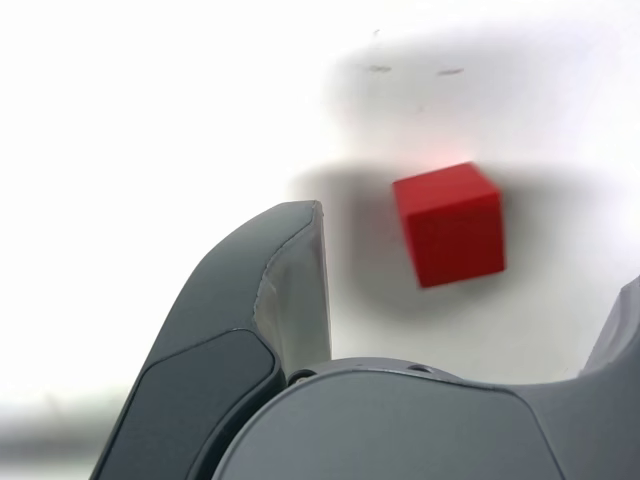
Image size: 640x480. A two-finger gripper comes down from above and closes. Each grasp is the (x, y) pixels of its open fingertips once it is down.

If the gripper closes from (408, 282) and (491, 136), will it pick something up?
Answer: Yes

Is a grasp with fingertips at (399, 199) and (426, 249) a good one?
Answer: No

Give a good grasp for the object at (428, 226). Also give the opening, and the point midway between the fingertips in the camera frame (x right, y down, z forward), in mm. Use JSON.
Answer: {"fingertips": [[378, 231], [505, 199]], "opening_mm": 64, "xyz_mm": [62, -12, 195]}

